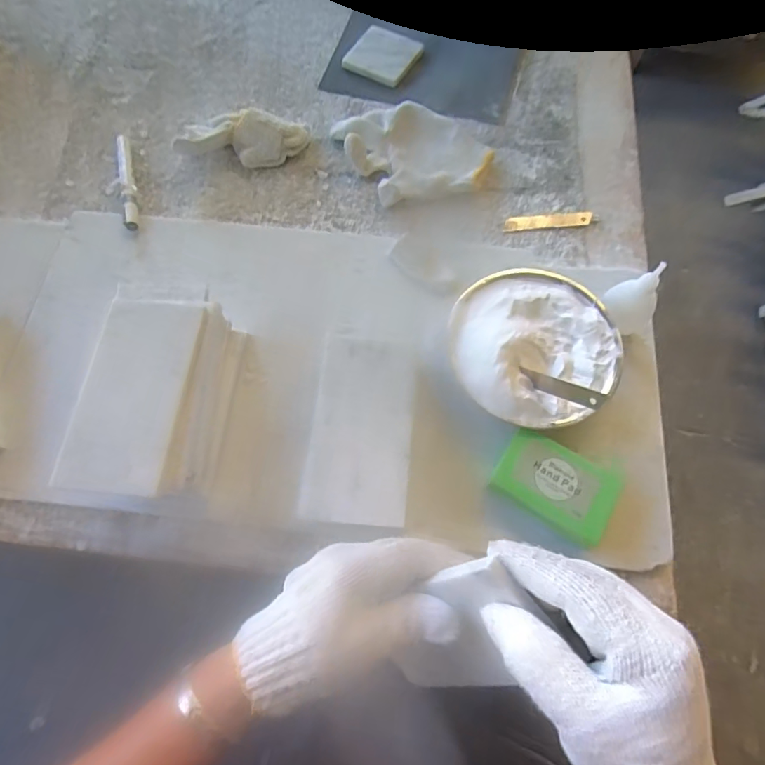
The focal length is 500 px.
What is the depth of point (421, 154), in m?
0.538
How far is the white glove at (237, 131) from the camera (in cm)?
55.4
